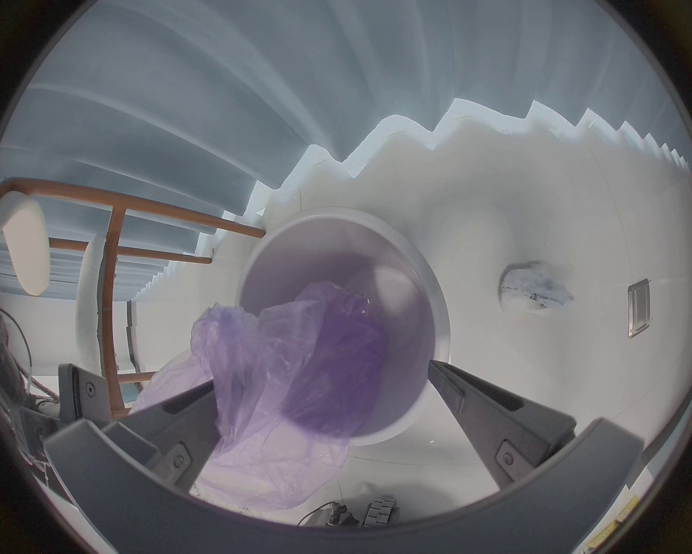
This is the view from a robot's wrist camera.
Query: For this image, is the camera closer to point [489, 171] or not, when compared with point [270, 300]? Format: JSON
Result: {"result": false}
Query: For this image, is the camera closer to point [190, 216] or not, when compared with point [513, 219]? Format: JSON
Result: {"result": false}
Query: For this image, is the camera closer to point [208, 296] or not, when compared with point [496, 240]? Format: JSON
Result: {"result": false}
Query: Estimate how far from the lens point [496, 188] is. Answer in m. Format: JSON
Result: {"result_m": 0.283}
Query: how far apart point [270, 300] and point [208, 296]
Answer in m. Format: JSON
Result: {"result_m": 0.598}
